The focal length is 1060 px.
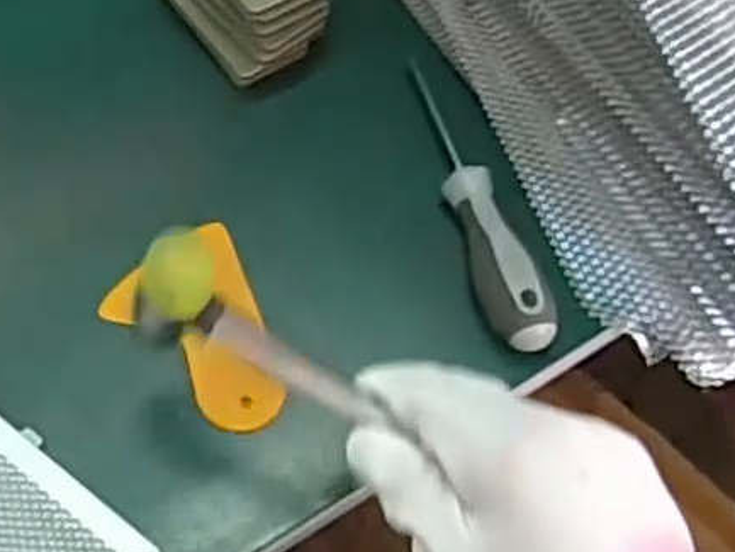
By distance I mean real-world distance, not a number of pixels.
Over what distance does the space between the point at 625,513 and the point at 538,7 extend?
230mm

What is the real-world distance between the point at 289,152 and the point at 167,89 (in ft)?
0.231

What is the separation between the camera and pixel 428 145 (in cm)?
51.2

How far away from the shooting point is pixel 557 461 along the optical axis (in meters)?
0.328

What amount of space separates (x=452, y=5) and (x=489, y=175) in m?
0.096

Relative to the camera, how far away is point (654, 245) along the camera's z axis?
0.472 metres

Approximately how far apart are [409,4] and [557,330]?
191mm

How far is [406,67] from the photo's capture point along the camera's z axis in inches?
20.86

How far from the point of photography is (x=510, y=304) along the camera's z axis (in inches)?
18.17

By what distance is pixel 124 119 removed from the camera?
516mm

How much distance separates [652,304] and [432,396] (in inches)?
6.04

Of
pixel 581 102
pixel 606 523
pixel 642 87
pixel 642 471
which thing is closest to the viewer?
pixel 606 523

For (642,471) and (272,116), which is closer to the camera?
(642,471)

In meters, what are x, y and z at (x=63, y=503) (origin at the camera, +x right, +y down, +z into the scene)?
(-0.120, 0.090, 0.416)

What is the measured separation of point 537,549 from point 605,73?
214 mm

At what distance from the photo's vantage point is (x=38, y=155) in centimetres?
50.5

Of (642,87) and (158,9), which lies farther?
(158,9)

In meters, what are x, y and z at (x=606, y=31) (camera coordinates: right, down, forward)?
(0.096, -0.100, 0.443)

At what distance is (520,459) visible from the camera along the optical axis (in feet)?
1.072

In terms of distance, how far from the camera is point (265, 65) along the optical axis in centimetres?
50.9

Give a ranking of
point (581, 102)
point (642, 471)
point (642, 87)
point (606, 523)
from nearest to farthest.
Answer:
point (606, 523)
point (642, 471)
point (642, 87)
point (581, 102)

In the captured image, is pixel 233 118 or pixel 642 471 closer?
pixel 642 471

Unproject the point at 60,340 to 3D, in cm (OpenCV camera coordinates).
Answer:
(-14.1, 3.0, 47.7)
